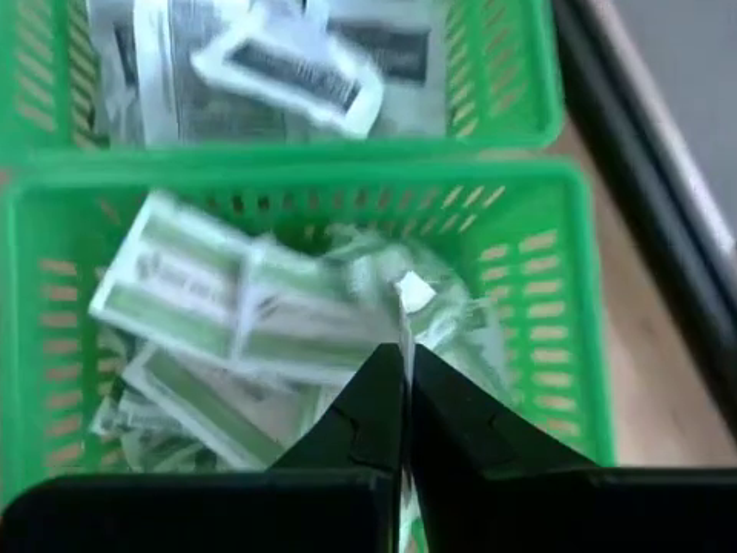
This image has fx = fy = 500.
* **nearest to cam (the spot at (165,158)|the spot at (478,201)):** spot at (165,158)
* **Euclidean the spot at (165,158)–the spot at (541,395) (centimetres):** 12.7
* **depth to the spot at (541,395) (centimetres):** 15.5
